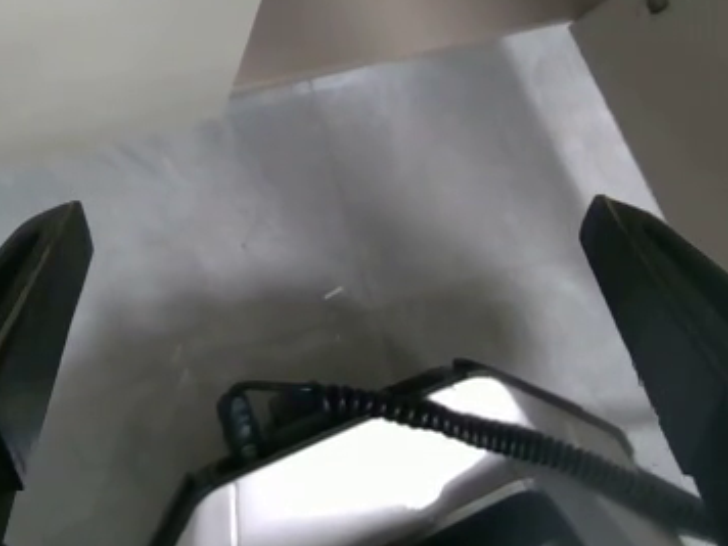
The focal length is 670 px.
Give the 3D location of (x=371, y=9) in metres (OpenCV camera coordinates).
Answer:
(0.006, -0.248, 0.621)

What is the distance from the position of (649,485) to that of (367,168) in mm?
407

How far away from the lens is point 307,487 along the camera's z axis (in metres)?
0.48

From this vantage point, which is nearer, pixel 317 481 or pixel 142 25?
pixel 142 25

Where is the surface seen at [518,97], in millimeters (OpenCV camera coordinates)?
(176, -205, 789)

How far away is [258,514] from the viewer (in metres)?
0.47

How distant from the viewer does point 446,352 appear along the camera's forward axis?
77.1 cm

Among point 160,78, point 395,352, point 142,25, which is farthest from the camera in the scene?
point 395,352

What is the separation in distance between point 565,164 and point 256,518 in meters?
0.55

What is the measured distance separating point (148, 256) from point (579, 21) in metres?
0.50

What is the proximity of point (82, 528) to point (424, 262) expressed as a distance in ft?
1.50

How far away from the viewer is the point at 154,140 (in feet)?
2.24

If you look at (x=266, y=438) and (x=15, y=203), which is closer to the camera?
(x=266, y=438)

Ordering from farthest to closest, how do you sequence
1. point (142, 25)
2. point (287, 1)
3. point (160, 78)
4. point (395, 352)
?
1. point (395, 352)
2. point (287, 1)
3. point (160, 78)
4. point (142, 25)

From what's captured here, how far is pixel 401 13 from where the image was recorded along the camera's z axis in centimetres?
63.1

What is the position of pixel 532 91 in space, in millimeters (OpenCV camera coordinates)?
(193, -212, 793)

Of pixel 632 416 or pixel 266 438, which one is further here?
pixel 632 416

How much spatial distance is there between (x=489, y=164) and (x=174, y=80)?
0.42m

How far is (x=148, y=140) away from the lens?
68.0cm

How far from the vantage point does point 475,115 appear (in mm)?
777

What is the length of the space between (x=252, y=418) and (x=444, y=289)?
0.34 meters

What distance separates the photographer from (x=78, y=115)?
0.46 meters

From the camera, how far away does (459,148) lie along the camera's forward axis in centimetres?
77.3
